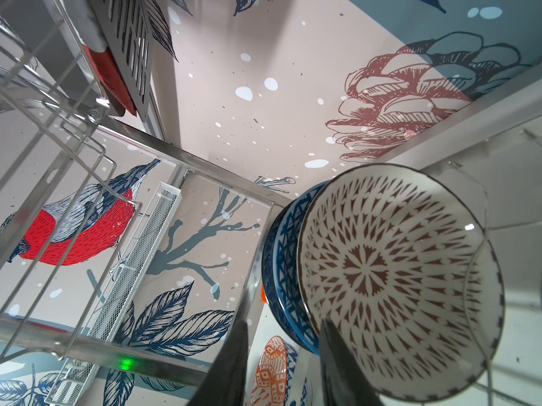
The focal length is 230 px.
What's the depth to point (x=370, y=224)? Measure in cm. Just the number.
16.6

how far between point (x=422, y=20) and point (x=137, y=159)
Measure in cm. Just the number.
71.5

Find the real distance, not the image one, between point (x=261, y=30) and point (x=508, y=361). Measure in cm. Just the number.
37.6

Checking: how far is point (x=422, y=20) from my camera right now? Measure in cm. Just the number.
21.5

Taking depth into account, what's the distance between point (x=223, y=233) and point (x=370, y=224)? Measure in cm. Just the number.
58.9

Depth reading at point (x=508, y=361)? Measure in cm. Just the number.
13.6

